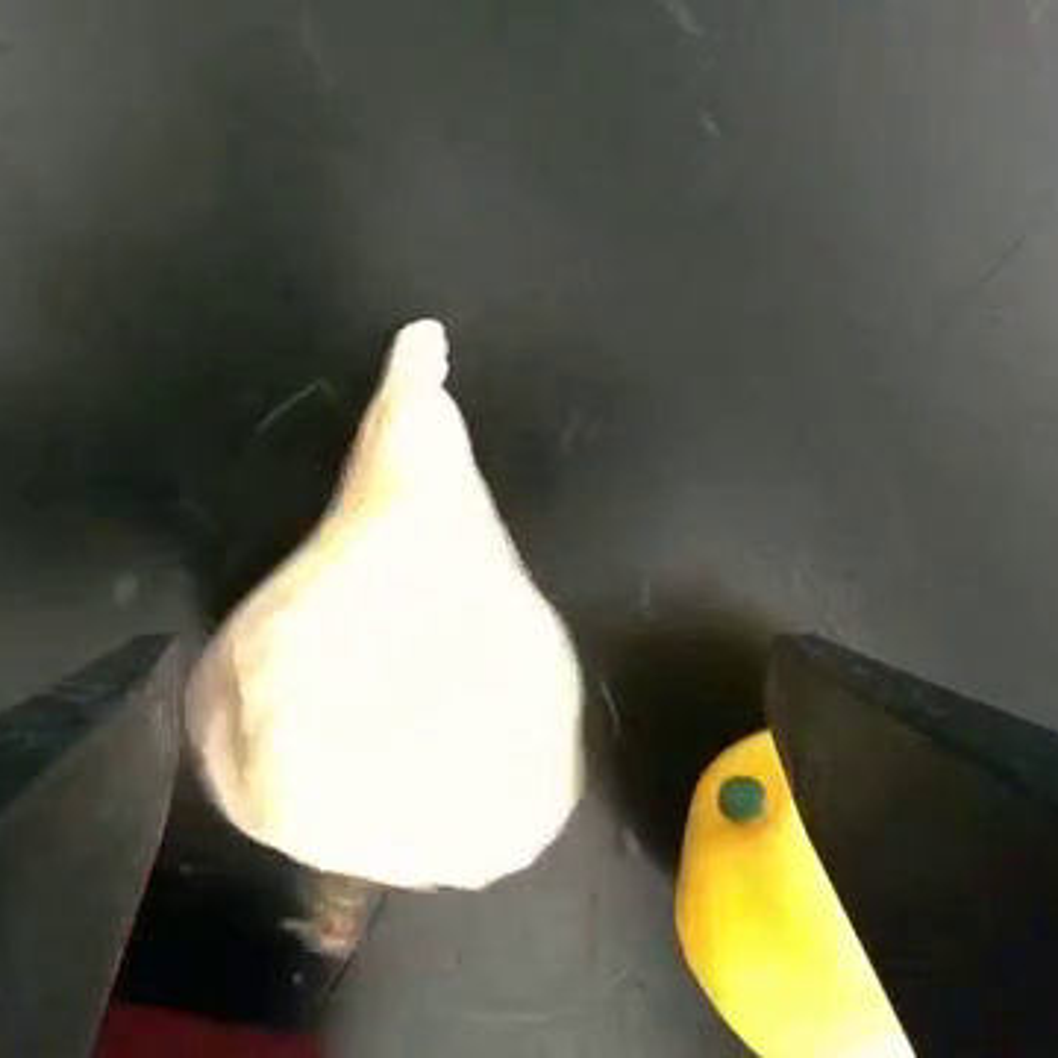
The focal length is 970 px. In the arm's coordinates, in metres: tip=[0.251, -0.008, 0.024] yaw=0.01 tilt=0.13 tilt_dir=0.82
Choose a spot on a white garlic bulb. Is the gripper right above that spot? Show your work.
White garlic bulb: at (392, 662)
Where the gripper would land: (475, 627)
Gap right in the picture ~ -0.011 m
Gap up in the picture ~ -0.004 m
Picture right, in the arm's axes = (cos(yaw), sin(yaw)) = (cos(0.01), sin(0.01)) = (1.000, 0.010)
Picture up, in the arm's axes = (-sin(yaw), cos(yaw)) = (-0.010, 1.000)
Move = gap right * picture right + gap up * picture up = -0.011 * (1.000, 0.010) + (-0.004) * (-0.010, 1.000) = (-0.011, -0.004) m
Target = tip + move = (0.251, -0.008) + (-0.011, -0.004) = (0.240, -0.012) m
Length of the move = sqrt((-0.011)**2 + (-0.004)**2) = 0.012 m
Lined up (within 0.02 m)? 0.012 < 0.02, so yes
